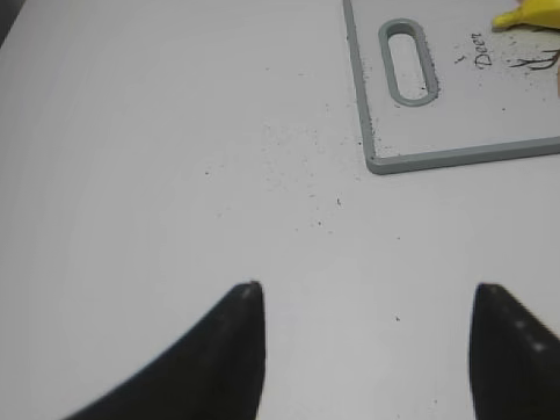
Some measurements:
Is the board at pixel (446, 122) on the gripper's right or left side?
right

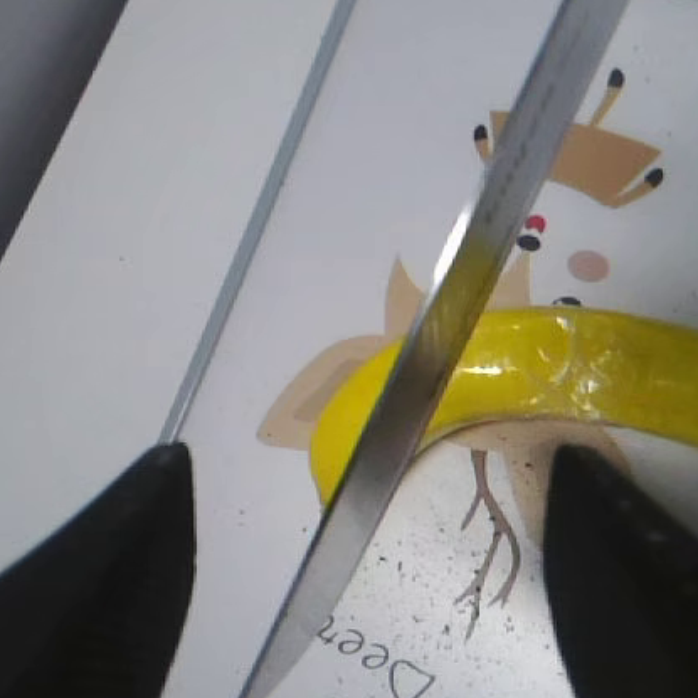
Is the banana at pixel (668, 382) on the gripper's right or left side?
right

